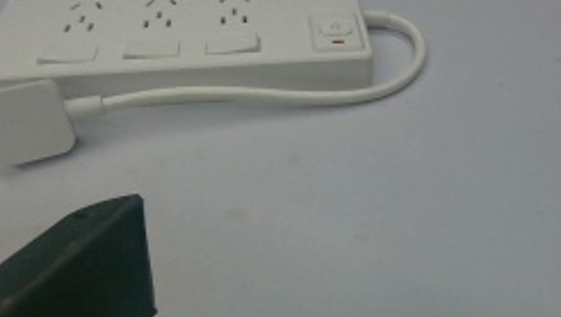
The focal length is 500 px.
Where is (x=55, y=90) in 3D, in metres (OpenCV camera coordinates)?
(-0.106, -0.032, 0.253)

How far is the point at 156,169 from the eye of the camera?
257 mm

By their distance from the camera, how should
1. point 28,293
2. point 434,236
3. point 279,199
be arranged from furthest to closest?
point 279,199 > point 434,236 > point 28,293

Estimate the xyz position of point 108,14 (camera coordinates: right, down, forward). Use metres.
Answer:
(-0.100, -0.085, 0.312)

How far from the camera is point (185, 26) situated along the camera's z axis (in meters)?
0.30

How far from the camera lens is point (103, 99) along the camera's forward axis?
0.27 metres

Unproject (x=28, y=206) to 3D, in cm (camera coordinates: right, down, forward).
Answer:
(-11.6, 2.3, 24.7)

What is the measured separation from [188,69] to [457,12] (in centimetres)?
19.3

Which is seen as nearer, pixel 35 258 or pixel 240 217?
pixel 35 258

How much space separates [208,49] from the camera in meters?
0.28

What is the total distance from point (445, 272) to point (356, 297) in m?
0.04

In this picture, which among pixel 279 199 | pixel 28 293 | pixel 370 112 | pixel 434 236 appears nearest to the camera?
pixel 28 293

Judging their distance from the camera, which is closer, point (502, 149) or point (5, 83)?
point (502, 149)

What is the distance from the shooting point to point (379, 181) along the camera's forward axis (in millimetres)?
241

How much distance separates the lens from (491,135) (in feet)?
0.85

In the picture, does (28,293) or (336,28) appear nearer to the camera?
(28,293)

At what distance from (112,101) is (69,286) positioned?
0.20 metres

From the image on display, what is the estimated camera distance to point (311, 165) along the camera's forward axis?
25.2 centimetres

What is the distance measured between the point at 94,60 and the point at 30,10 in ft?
0.24

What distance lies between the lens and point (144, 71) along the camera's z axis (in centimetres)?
27.4

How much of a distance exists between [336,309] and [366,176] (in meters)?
0.07

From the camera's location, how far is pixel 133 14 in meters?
0.31
